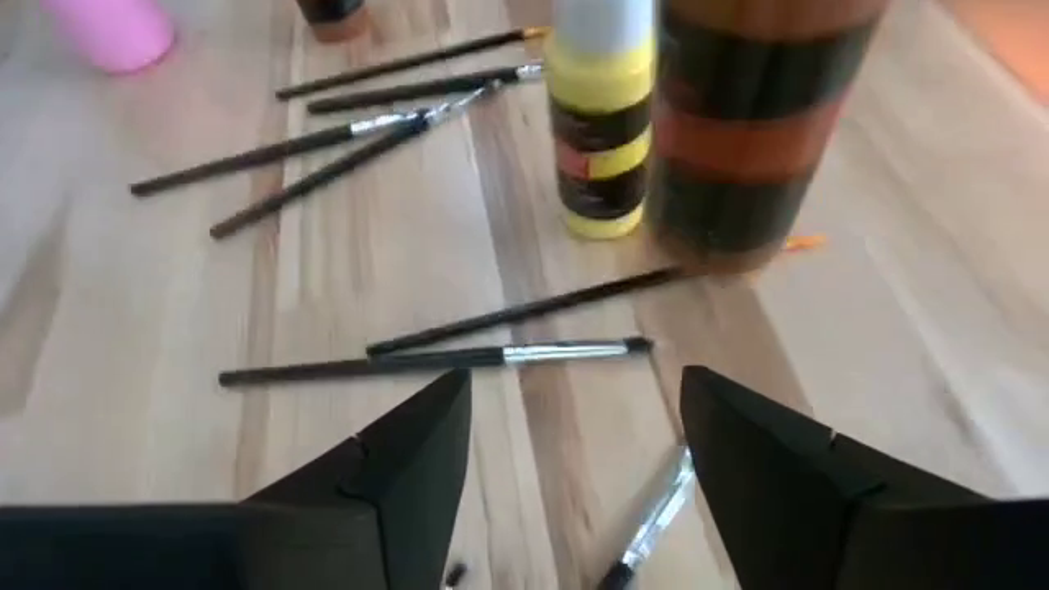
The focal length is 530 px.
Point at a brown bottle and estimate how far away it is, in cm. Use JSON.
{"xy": [759, 56], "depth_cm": 11.7}
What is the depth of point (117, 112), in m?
0.280
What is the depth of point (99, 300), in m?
0.217
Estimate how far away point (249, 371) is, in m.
0.190
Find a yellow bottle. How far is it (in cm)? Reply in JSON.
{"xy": [599, 51], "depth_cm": 13.7}
